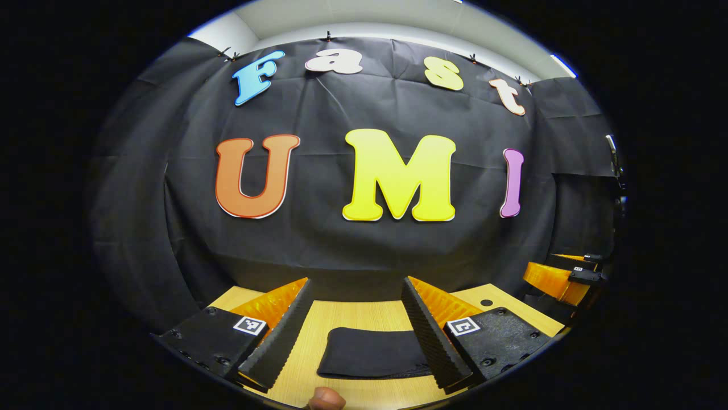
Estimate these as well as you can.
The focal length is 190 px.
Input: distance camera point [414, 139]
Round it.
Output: 18 inches
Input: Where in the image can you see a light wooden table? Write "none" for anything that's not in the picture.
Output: [342, 315]
